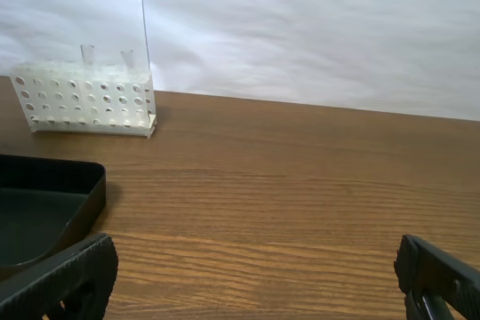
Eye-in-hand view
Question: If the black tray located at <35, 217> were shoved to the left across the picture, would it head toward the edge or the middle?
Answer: the edge

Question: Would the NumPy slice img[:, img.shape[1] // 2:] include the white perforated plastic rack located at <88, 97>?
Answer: no

